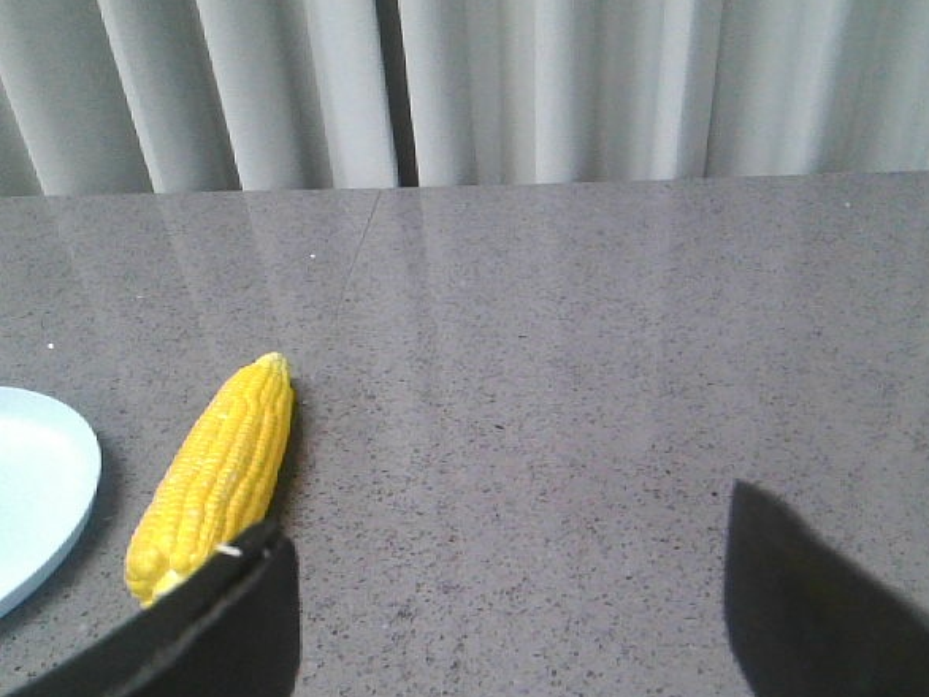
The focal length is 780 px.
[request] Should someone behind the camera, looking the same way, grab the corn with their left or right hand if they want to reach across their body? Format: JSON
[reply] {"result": "right"}
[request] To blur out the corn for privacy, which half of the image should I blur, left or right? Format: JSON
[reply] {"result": "left"}
